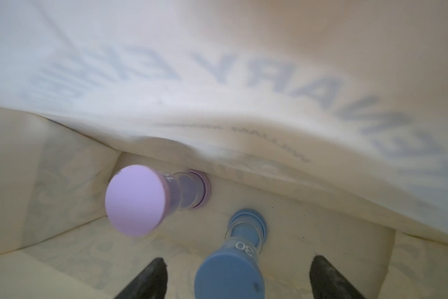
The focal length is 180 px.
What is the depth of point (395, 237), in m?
0.17
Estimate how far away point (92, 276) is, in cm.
15.0
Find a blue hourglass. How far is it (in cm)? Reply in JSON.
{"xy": [230, 285], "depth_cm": 10.9}
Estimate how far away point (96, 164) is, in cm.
18.9
